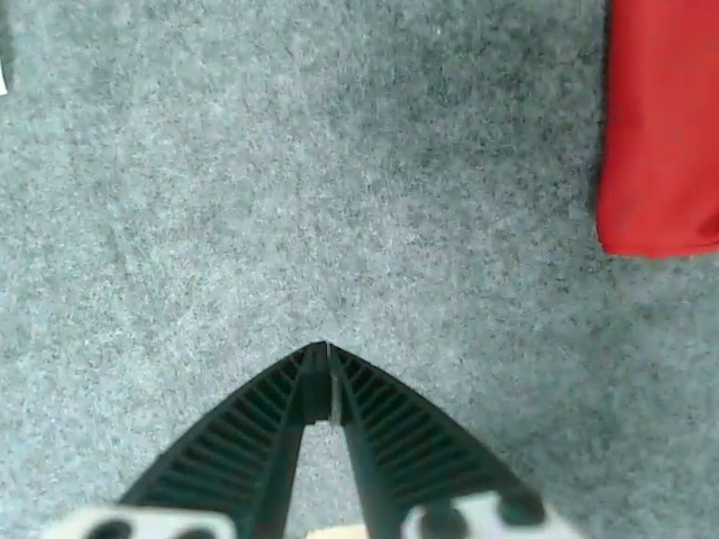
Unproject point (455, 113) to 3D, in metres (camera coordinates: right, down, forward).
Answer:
(0.037, -0.060, 0.197)

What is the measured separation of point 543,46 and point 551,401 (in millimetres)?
144

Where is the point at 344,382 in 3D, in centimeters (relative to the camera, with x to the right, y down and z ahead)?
(-0.3, 2.5, 11.4)

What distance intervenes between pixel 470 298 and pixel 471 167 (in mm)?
54

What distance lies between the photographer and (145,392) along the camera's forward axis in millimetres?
230

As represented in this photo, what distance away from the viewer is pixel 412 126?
7.80 inches

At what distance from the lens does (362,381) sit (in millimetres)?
117

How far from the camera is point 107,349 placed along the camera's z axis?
0.740 feet

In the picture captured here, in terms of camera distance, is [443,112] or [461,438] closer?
[461,438]

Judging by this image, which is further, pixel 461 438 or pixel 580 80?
pixel 580 80

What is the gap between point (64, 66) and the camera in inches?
7.69

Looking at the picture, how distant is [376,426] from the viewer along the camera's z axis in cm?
9.9

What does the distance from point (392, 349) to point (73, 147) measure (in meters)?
0.154

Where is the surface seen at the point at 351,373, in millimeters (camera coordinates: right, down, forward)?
(-2, 25, 122)

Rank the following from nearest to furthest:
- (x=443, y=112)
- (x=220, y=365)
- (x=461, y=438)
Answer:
(x=461, y=438)
(x=443, y=112)
(x=220, y=365)

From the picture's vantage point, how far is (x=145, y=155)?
204 millimetres

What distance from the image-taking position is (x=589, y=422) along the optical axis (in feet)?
0.724

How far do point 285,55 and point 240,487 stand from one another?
160mm

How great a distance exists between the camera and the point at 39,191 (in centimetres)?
20.9

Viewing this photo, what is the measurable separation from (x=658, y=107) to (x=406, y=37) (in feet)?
0.300

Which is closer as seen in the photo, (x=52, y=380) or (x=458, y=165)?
(x=458, y=165)

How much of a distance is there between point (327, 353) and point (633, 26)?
148 mm

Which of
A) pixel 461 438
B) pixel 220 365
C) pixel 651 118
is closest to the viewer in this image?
pixel 461 438
